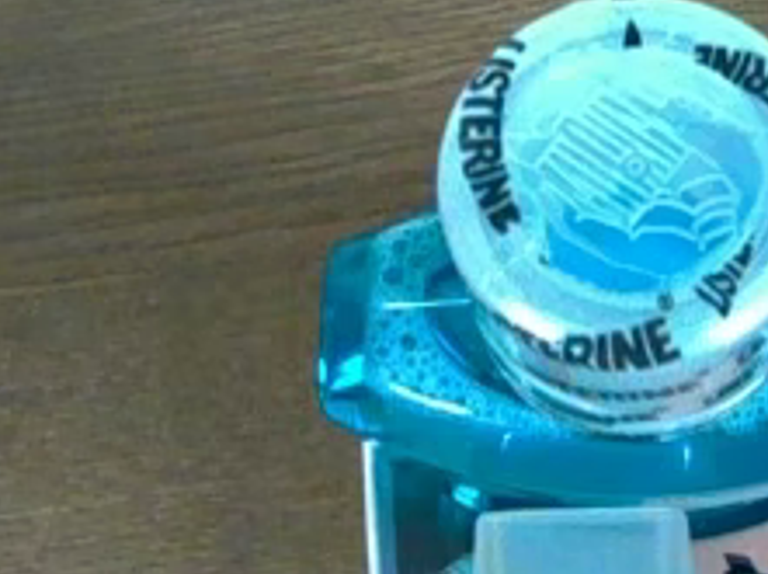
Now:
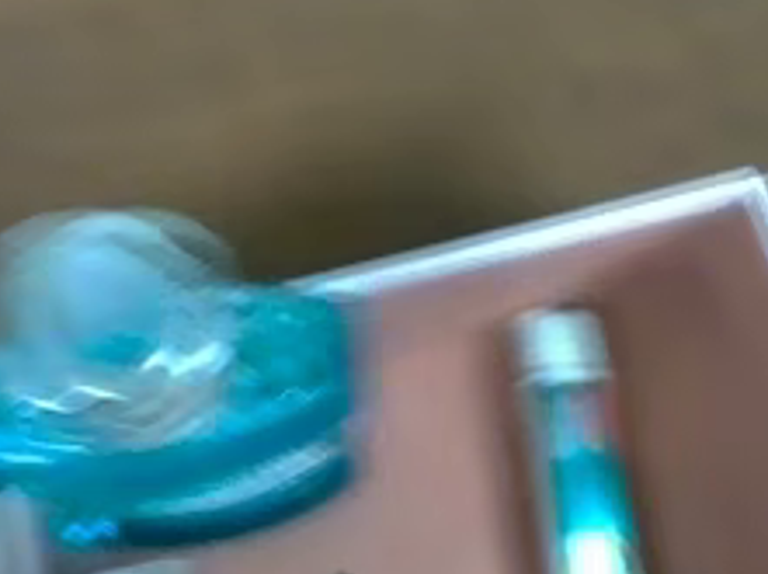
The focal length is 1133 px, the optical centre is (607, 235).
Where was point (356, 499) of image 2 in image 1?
out of view
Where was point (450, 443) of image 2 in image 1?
out of view
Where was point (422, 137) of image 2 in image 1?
out of view
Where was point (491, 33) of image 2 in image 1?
out of view
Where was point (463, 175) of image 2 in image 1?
out of view
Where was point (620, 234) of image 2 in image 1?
out of view
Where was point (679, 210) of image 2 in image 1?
out of view
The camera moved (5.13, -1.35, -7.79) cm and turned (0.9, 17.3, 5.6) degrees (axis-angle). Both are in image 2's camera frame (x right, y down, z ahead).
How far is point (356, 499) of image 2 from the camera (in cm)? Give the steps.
Same point in image 1: out of view, so can't triangulate
Depth by eye ≈ 33.1 cm
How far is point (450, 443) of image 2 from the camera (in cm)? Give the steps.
Same point in image 1: out of view, so can't triangulate
Depth by eye ≈ 34.2 cm
